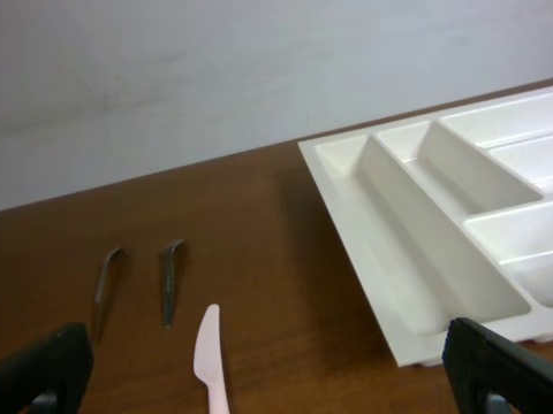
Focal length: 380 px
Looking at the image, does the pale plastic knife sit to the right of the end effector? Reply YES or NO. NO.
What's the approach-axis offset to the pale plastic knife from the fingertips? About 13.6 cm.
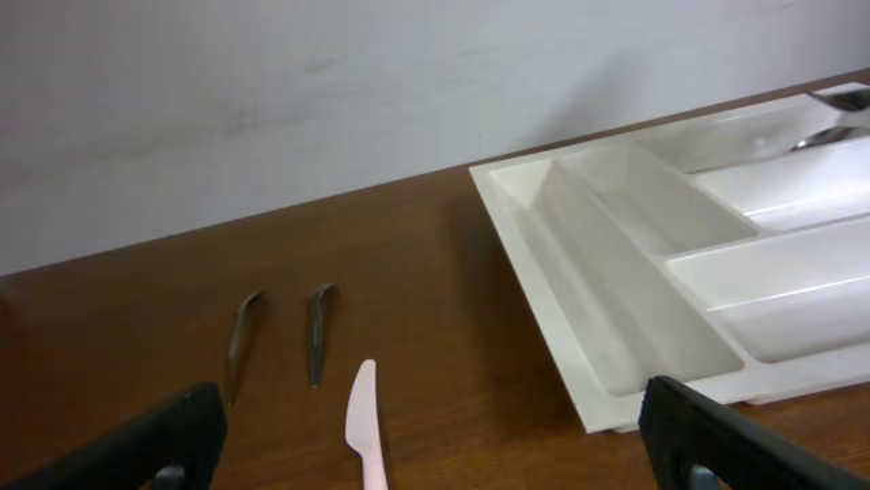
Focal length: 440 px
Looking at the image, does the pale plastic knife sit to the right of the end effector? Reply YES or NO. NO.
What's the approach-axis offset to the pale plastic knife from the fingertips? About 13.7 cm.
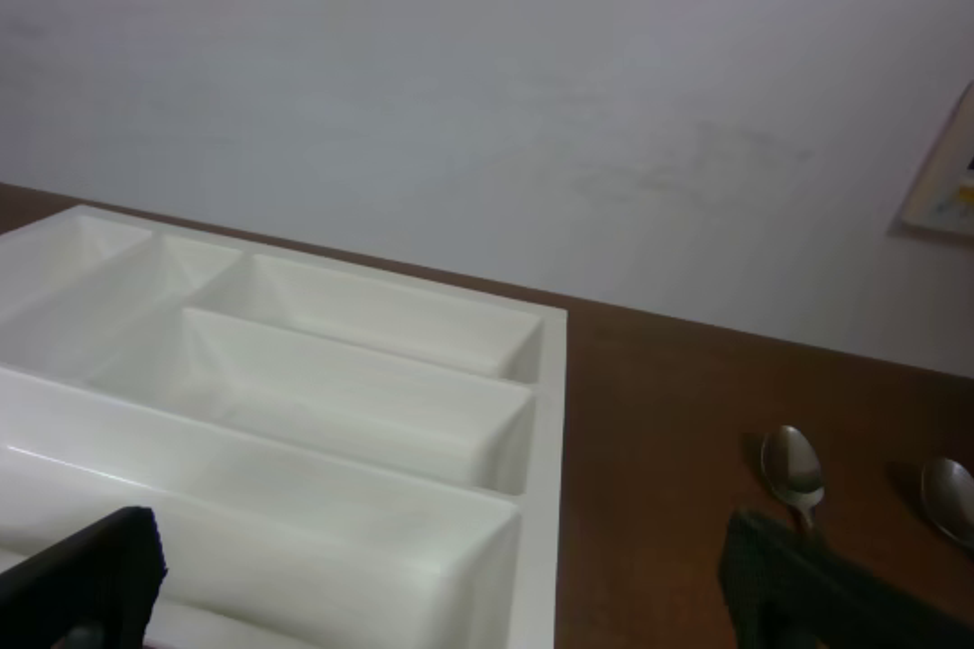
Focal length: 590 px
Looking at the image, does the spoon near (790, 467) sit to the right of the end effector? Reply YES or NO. YES.
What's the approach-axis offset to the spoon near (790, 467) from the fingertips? About 24.2 cm.
